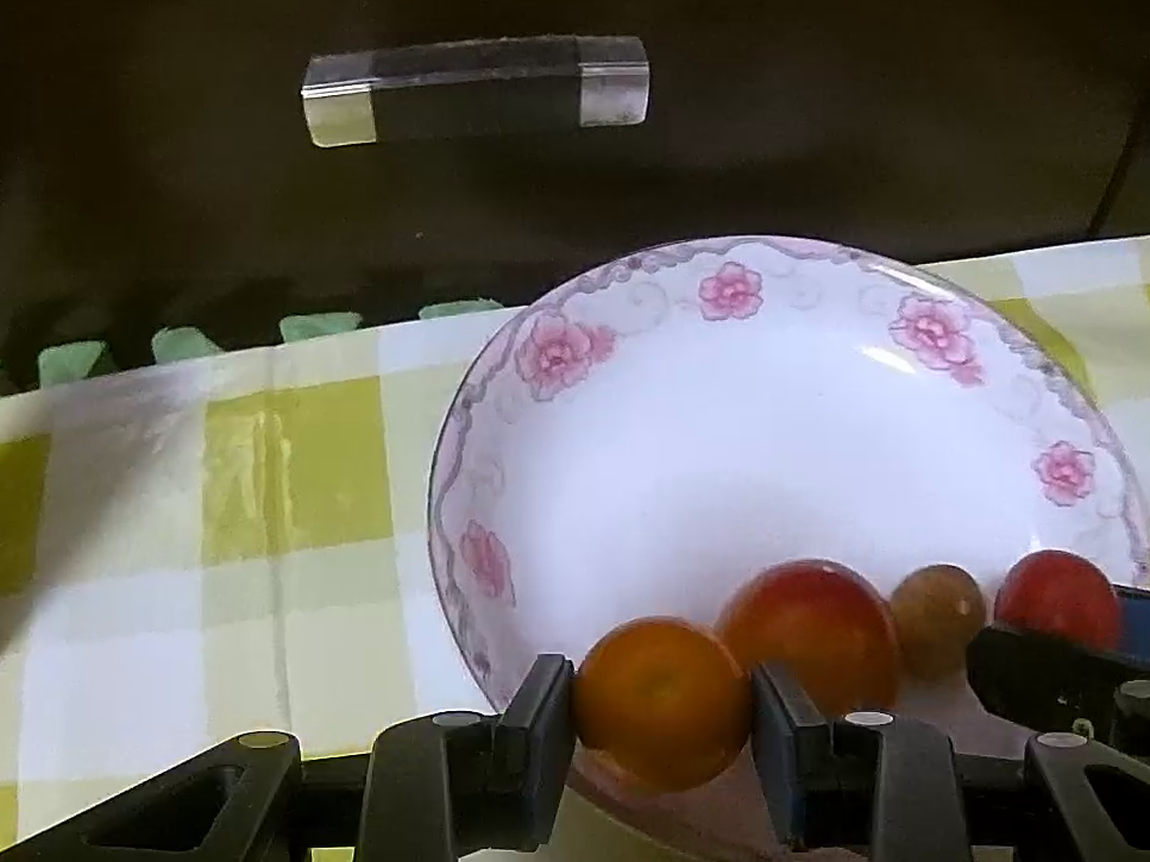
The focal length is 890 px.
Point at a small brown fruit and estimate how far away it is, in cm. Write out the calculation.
Position in the image: (940, 623)
Edges: (926, 567), (956, 678)
Size in pixels = √((956 - 926)² + (678 - 567)²) = 115 px
Physical size ≈ 2.8 cm
Distance = focal length × physical size / size in pixels = 890 × 2.8 / 115 = 21.7 cm
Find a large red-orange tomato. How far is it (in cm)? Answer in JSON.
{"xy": [809, 635], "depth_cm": 18.0}
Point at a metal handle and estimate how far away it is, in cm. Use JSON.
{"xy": [476, 88], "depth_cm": 21.2}
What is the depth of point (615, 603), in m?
0.221
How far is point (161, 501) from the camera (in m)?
0.230
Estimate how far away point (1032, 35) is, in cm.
24.1
